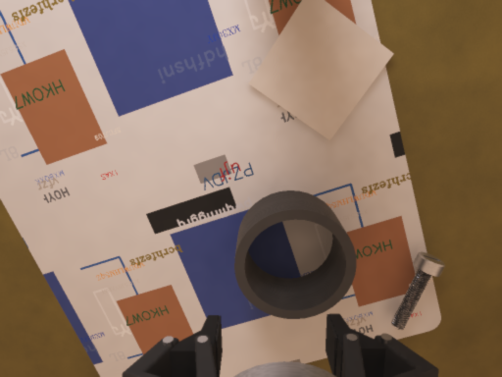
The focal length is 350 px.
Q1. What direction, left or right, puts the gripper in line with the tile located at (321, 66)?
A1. Right.

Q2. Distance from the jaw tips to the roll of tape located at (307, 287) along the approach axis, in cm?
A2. 11.5 cm.

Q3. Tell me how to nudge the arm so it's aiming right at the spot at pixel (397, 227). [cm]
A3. Right 11.6 cm; up 0.8 cm.

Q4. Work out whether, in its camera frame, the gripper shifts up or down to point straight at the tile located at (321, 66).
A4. Up.

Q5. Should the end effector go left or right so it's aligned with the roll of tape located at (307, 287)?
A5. Right.

